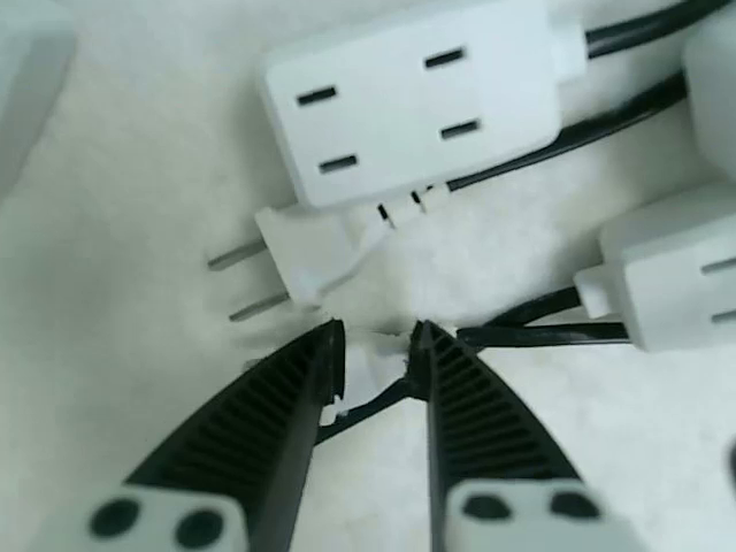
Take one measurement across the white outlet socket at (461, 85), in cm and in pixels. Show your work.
True size: about 6.2 cm
Edge pixels: (278, 140), (586, 48)
Apparent size = sqrt((586 - 278)^2 + (140 - 48)^2) = 321 px
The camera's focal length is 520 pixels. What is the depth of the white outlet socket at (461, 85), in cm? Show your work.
Depth = focal length * true size / apparent size = 520 * 6.2 / 321 = 10.0 cm
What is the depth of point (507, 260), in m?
0.134
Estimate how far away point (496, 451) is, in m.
0.090
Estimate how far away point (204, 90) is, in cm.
11.6
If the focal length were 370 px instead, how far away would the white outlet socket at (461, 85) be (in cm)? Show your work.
Depth = focal length * true size / apparent size = 370 * 6.2 / 321 = 7.1 cm
